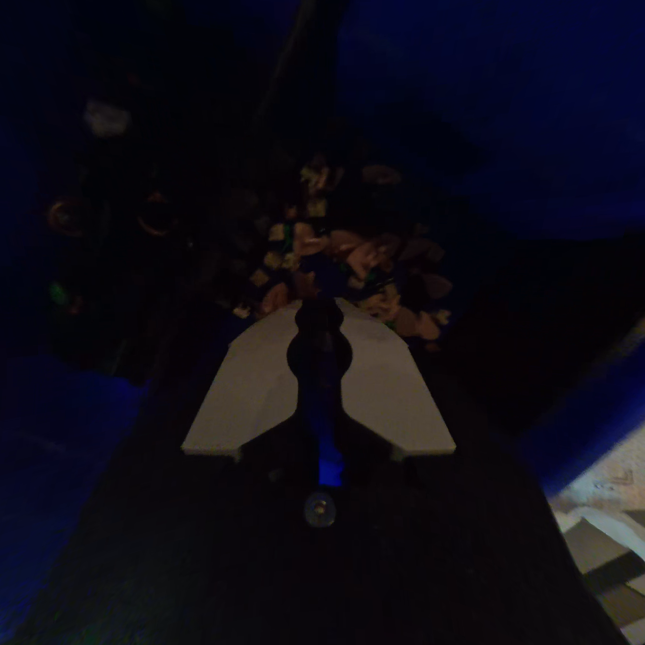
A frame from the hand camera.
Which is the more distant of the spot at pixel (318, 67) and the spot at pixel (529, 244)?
the spot at pixel (529, 244)
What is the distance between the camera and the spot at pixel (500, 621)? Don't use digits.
thirty-eight millimetres
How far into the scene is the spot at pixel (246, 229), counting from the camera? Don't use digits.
one hundred thirty-six millimetres
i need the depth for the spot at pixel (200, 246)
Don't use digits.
one hundred thirty-eight millimetres
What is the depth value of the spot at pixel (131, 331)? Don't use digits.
one hundred fifty-two millimetres
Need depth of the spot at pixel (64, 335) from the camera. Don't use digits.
one hundred forty-nine millimetres
